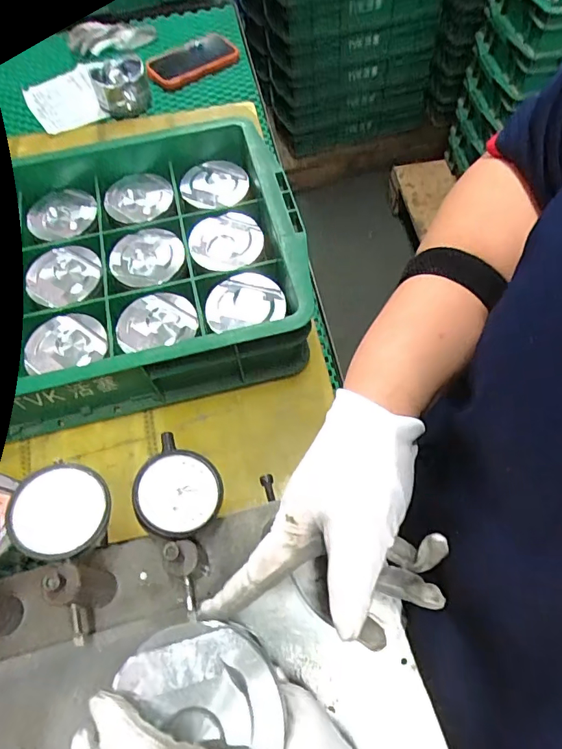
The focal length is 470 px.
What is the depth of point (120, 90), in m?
0.806
